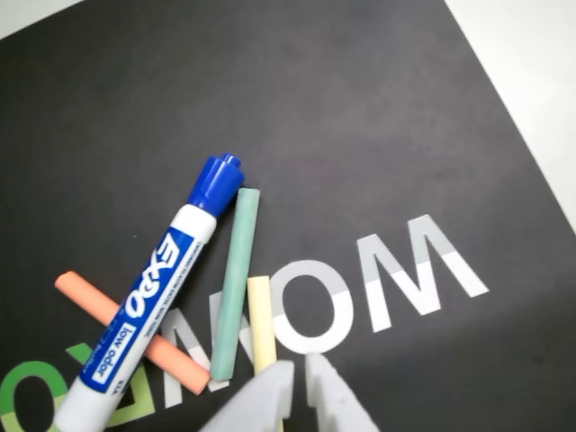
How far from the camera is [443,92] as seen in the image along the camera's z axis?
14.4 cm

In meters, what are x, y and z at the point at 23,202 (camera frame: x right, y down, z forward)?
(-0.130, -0.009, 0.154)

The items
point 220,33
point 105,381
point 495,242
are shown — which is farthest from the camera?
point 220,33

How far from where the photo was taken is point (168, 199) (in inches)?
5.83

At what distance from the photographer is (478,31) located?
0.485 feet

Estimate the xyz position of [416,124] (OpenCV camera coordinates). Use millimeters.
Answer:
(59, -44, 143)

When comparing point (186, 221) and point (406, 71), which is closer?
point (186, 221)

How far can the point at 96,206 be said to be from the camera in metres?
0.151

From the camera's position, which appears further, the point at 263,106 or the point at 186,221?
the point at 263,106

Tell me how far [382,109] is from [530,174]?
2.76 inches

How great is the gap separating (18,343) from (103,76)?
0.447 ft

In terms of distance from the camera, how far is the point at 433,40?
14.8 centimetres

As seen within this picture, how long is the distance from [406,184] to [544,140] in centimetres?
6.4

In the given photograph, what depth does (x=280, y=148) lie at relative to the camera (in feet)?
0.482

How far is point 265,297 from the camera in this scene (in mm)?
130

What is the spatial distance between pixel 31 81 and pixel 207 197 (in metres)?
0.126

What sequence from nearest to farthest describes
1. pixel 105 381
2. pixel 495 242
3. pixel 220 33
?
1. pixel 105 381
2. pixel 495 242
3. pixel 220 33

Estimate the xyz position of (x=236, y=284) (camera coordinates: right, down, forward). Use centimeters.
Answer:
(-2.1, 2.7, 13.1)

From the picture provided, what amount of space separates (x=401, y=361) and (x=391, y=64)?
13.3cm

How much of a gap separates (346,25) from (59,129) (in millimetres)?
152

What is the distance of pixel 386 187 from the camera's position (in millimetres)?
140

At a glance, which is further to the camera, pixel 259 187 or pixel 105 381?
pixel 259 187

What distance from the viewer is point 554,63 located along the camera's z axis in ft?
0.468
